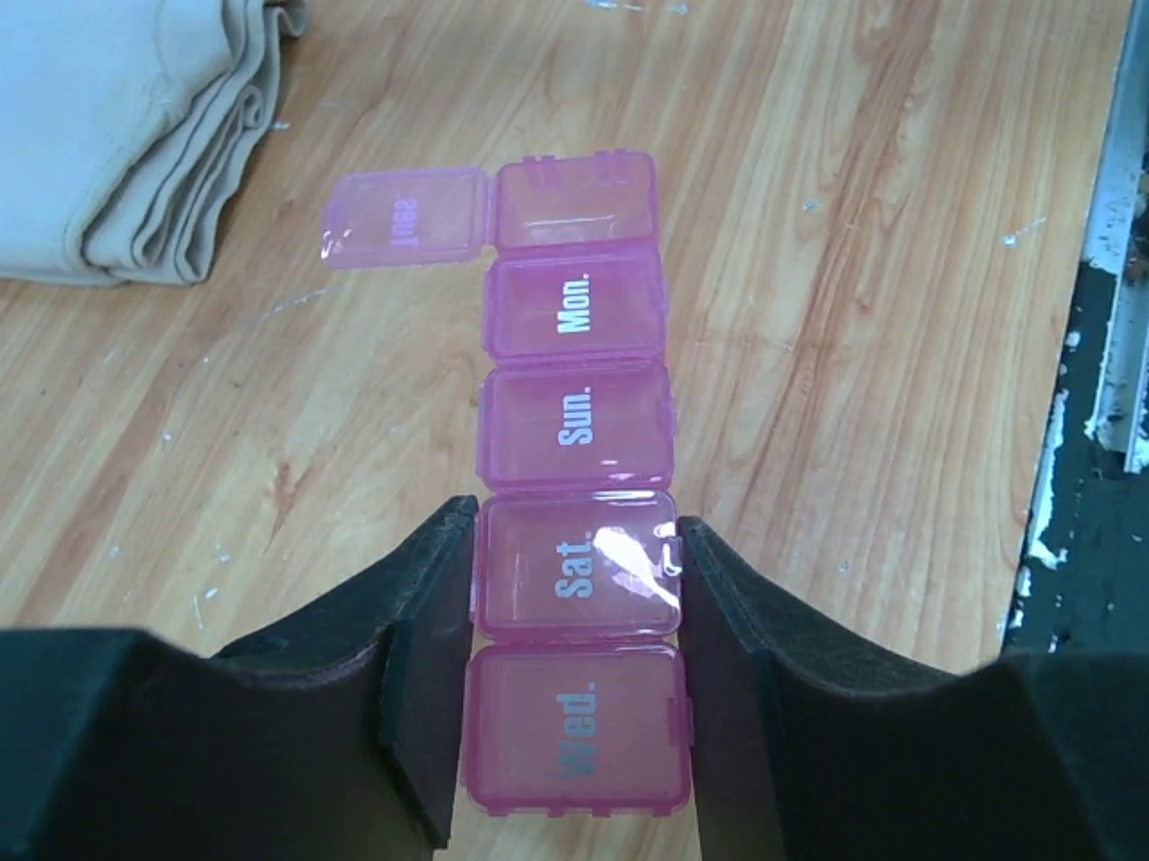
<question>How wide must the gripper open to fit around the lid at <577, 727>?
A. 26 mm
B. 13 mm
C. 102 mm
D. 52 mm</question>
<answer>A. 26 mm</answer>
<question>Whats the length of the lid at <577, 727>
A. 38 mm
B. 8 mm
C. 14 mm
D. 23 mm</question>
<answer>A. 38 mm</answer>
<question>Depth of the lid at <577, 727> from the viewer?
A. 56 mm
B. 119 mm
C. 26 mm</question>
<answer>B. 119 mm</answer>
